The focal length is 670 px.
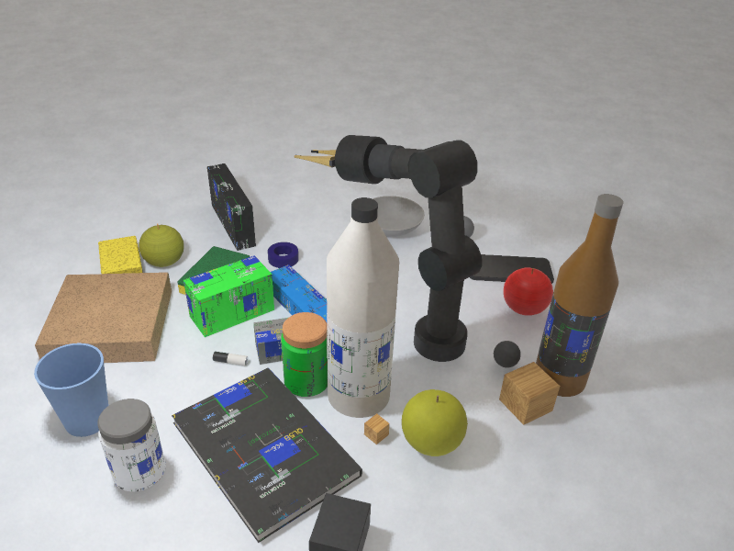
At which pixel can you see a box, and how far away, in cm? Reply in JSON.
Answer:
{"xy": [231, 207], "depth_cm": 116.9}

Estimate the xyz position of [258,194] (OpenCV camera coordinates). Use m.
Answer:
(-0.223, -0.167, 1.379)

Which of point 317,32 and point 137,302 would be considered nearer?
point 137,302

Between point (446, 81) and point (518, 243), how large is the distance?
32.06 inches

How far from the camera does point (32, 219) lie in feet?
4.196

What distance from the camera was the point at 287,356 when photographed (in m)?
0.899

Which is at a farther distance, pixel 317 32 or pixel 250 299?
pixel 317 32

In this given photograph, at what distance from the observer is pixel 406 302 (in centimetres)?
111.4

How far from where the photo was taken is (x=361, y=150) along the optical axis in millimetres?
1051

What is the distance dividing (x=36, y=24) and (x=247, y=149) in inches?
46.42

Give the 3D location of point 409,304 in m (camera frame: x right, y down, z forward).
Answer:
(0.071, 0.048, 1.110)

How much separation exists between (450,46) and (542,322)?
133.9cm

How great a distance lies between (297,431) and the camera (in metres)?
0.873

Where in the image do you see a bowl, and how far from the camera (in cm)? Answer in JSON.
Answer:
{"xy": [398, 215], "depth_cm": 131.7}

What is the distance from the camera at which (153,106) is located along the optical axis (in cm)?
170.9

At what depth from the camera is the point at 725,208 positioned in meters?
1.386

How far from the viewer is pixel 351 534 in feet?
2.388

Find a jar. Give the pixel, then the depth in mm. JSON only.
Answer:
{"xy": [305, 354], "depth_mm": 884}

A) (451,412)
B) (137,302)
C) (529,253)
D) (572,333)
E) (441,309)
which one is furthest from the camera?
(529,253)

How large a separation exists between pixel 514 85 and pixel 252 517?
1.491m
